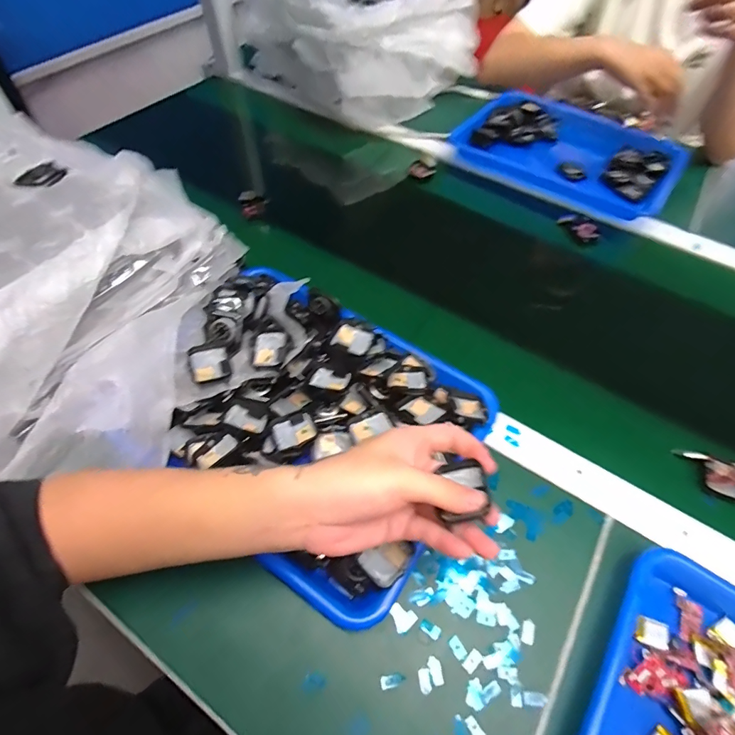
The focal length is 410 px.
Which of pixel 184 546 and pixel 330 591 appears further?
pixel 330 591

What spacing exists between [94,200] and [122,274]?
75 mm

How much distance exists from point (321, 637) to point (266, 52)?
93.3 cm

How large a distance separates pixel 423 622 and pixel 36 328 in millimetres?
394

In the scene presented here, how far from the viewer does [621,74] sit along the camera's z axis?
67.3 cm

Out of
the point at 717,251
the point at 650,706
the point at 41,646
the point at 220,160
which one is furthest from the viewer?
the point at 220,160

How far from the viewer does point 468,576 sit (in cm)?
34.7

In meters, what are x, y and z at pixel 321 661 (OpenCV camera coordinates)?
(-0.035, 0.224, 0.314)

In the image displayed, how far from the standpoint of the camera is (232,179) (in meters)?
0.985

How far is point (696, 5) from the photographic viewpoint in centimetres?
50.0

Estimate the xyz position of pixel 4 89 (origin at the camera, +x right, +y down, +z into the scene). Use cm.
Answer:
(-61.6, -47.2, 70.0)

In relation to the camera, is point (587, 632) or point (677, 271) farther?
point (677, 271)

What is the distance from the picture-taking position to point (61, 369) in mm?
377

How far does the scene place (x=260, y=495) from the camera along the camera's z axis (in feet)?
0.856

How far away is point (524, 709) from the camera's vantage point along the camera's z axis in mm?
300

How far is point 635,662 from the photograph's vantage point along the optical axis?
1.021 ft

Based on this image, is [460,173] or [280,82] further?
[280,82]

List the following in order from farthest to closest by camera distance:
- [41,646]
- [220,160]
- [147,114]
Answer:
[220,160], [147,114], [41,646]

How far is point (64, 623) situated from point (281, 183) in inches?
39.68

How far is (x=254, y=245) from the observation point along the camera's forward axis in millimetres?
633

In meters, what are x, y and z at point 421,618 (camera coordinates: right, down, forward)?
(0.044, 0.202, 0.332)

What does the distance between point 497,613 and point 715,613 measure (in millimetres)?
175

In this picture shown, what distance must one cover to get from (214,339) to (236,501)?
0.653ft
